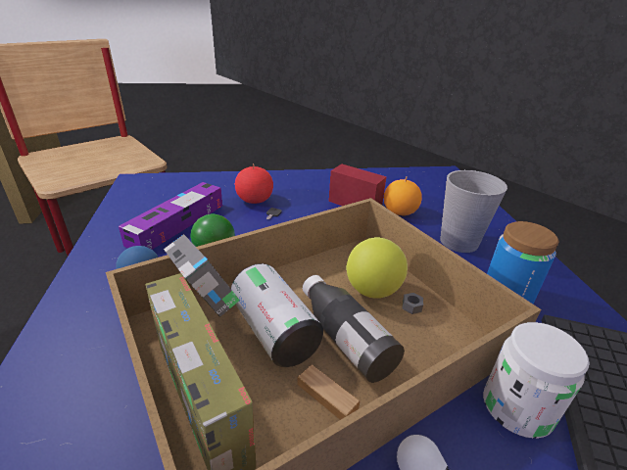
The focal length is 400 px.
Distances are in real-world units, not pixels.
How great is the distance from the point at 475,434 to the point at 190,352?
11.40 inches

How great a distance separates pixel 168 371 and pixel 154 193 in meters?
0.454

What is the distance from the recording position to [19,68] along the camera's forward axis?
142.2 centimetres

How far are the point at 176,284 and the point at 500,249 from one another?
0.409 metres

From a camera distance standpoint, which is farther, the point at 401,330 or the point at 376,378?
the point at 401,330

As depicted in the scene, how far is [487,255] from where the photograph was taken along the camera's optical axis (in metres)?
0.658

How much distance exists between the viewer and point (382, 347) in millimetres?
413

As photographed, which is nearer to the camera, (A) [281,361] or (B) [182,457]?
(B) [182,457]

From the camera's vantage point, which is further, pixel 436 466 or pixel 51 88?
pixel 51 88

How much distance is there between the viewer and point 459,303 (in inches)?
21.02

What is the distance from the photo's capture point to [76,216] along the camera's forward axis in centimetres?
204.9

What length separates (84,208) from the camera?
212.6cm

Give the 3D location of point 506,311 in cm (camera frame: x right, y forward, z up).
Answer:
(23.1, 47.3, -9.2)

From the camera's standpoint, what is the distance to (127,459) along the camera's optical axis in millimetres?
361

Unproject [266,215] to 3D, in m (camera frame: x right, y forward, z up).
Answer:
(-0.086, 0.737, 0.036)

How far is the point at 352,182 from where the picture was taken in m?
0.743

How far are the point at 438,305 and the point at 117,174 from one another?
128.7 cm
